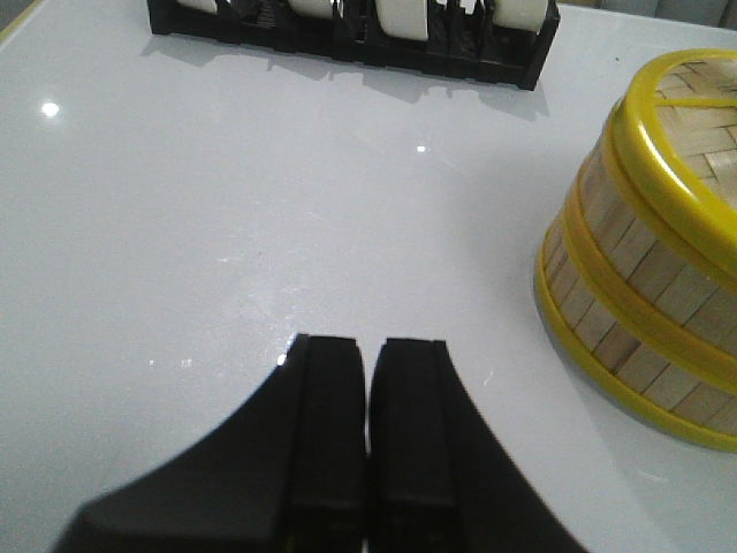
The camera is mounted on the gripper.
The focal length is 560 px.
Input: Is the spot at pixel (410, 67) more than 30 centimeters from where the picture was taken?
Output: yes
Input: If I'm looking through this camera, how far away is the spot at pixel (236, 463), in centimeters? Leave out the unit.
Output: 7.4
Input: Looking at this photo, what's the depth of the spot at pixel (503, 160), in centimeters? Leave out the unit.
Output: 51.3
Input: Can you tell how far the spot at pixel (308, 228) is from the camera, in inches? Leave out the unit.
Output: 16.7
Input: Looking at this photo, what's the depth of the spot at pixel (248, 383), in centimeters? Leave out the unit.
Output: 33.2
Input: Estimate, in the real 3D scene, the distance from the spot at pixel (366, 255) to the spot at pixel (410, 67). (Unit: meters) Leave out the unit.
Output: 0.267
